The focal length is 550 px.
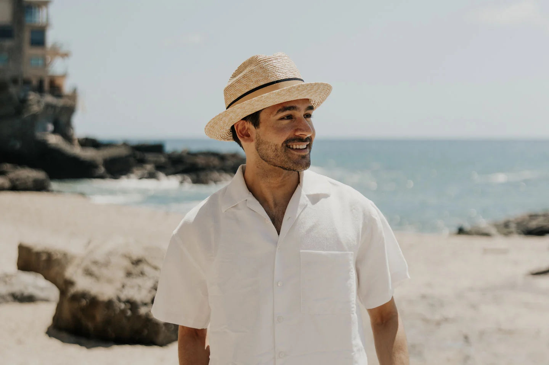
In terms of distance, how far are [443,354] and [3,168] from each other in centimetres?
3024

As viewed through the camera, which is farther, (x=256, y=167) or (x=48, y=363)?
(x=48, y=363)

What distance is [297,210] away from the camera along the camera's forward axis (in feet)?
6.63

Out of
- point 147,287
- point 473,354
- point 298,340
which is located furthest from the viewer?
point 147,287

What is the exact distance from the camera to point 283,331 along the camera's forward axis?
191cm

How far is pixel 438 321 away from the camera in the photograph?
17.3 feet

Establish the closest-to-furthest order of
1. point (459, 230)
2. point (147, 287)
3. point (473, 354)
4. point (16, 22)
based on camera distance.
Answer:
point (473, 354), point (147, 287), point (459, 230), point (16, 22)

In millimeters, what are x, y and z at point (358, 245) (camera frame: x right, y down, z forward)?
(308, 231, 2016)

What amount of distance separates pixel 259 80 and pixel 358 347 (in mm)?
1065

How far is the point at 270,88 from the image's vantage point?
2.09 m

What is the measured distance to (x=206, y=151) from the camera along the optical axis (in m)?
51.6

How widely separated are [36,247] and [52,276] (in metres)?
0.45

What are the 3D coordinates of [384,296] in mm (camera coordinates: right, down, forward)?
(402, 419, 2004)

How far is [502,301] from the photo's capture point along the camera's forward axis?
20.3 ft

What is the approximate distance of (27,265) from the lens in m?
7.34

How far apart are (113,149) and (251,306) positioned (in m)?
47.5

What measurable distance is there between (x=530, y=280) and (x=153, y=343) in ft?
17.8

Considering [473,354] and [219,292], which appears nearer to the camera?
[219,292]

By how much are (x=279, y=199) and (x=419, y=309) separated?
13.1ft

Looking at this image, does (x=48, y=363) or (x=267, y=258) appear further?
(x=48, y=363)

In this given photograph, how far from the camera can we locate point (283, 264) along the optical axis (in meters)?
1.96

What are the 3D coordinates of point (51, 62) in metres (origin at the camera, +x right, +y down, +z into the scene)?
(-20.18, -10.89, 49.62)

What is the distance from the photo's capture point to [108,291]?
5.45m
